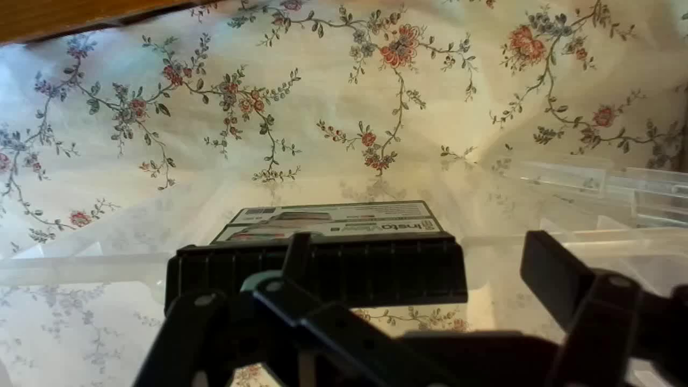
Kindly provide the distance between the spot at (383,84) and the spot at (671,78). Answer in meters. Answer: Straight line: 0.284 meters.
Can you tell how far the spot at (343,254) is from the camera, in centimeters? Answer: About 19.5 centimeters from the camera.
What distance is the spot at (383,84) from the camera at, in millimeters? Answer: The camera is 406 millimeters from the spot at (383,84).
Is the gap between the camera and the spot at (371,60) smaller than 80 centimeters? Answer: Yes
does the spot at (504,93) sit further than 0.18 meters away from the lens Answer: Yes
